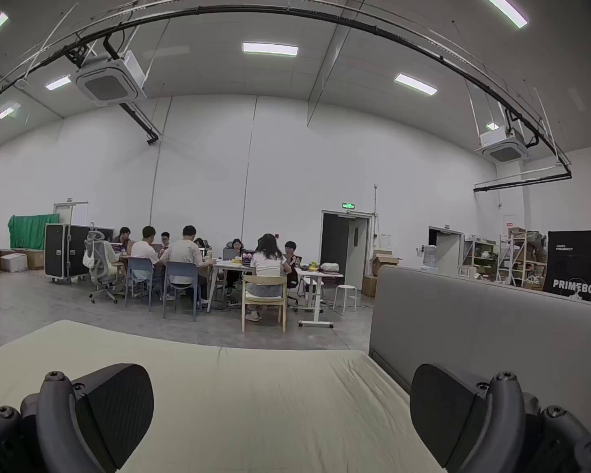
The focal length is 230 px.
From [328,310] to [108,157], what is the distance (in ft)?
23.914

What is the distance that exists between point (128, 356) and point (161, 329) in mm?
1759

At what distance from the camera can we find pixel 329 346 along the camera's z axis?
2362 millimetres

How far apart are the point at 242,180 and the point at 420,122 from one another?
240.52 inches

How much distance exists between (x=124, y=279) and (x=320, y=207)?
4893 millimetres

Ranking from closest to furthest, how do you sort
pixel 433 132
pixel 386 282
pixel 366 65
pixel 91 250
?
pixel 386 282
pixel 91 250
pixel 366 65
pixel 433 132

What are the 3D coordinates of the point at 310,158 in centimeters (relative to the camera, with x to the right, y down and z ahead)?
(42.2, -215.0, 617.5)

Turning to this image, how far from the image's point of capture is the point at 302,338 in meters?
2.556

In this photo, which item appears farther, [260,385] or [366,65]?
[366,65]

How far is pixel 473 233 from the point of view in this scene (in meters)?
7.303

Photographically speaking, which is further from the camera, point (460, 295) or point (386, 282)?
point (386, 282)

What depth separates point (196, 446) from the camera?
0.408 metres

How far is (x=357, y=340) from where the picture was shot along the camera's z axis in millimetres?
2602

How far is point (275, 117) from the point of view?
6.062 metres

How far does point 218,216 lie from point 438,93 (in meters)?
6.877

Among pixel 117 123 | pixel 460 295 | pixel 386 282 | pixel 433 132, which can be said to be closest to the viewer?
pixel 460 295

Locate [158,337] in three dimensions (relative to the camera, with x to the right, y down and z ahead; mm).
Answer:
(-1483, 1069, 2047)

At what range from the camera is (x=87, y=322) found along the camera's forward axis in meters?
1.921

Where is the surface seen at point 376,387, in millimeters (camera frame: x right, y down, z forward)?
(352, 625, 797)

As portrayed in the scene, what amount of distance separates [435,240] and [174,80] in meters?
9.728

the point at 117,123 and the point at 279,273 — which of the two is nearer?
the point at 279,273

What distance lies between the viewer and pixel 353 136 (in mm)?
6435

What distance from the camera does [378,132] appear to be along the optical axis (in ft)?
21.628
